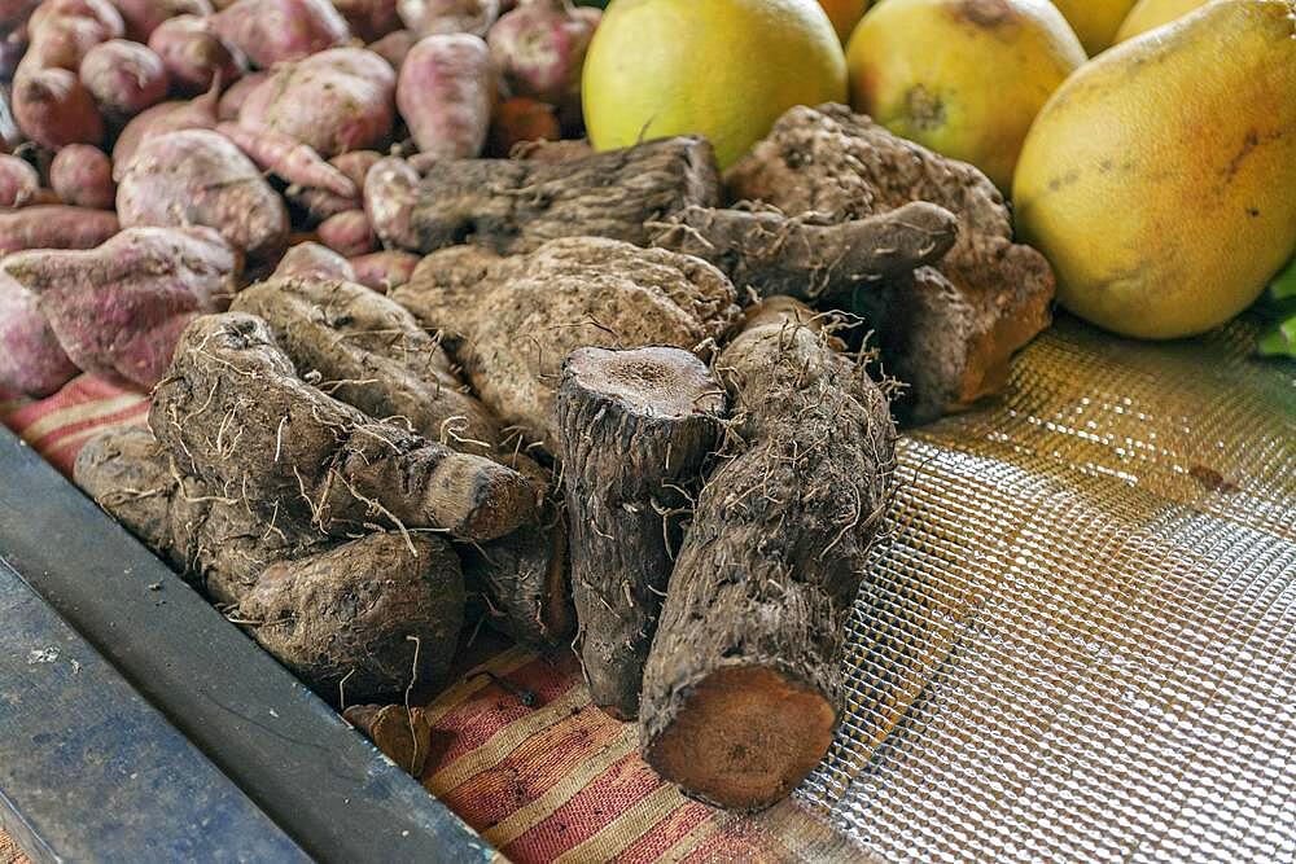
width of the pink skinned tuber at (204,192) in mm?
Just about 57 millimeters.
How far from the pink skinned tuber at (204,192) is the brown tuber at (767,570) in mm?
I get 507 millimeters.
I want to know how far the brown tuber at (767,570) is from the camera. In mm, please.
It's about 595 millimeters away.
